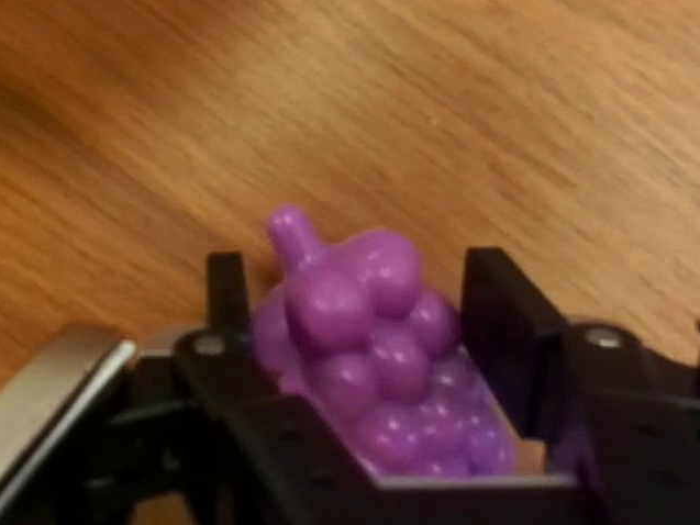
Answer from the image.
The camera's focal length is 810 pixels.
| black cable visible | No. |
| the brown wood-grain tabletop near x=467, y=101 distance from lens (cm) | 20.7 |
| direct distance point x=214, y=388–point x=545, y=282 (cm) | 11.4 |
